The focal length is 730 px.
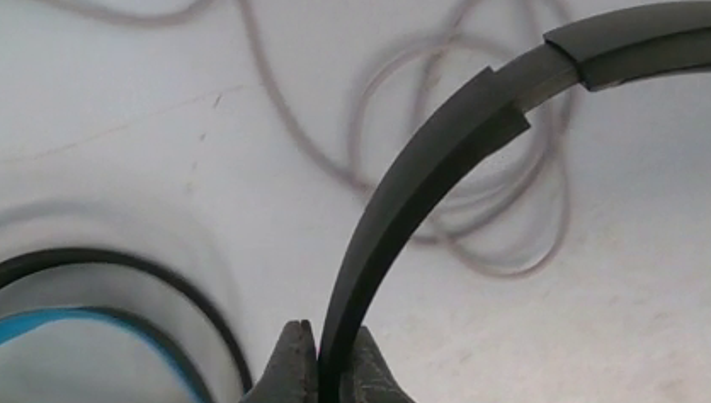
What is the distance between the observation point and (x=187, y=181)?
36.6 cm

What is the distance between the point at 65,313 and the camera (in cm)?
32.9

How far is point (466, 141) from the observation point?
102 millimetres

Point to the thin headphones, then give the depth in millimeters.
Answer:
(706,34), 98 millimeters

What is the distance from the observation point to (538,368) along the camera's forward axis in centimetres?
37.4

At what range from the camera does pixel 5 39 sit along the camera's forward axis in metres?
0.363

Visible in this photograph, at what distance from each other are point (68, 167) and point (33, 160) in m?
0.018

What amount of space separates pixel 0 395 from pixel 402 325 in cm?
20.6

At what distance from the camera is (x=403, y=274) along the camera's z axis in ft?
1.217

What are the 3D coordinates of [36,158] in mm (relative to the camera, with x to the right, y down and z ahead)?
(-159, -21, 363)

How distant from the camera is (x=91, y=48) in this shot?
1.196 ft

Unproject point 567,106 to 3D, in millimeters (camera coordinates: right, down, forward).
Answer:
(107, -48, 376)

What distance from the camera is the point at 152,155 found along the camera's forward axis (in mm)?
366

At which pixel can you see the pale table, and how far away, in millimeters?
(672, 356), 378 millimeters

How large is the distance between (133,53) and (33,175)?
0.259ft

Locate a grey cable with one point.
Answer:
(298,99)

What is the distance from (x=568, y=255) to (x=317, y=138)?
0.142 meters
